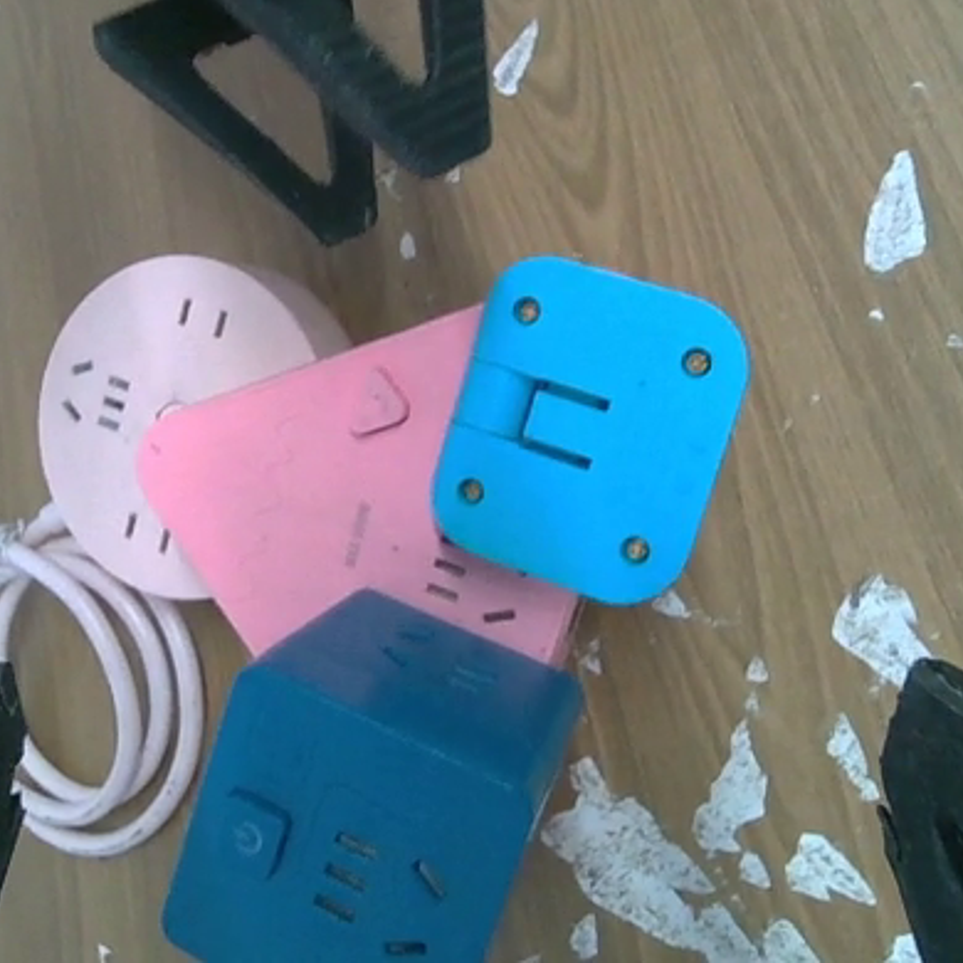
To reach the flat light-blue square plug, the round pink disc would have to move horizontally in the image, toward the right.
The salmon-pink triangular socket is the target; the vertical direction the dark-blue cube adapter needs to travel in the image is up.
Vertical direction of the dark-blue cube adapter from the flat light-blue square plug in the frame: down
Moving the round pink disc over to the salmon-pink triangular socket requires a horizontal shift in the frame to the right.
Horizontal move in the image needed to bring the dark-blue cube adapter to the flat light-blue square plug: right.
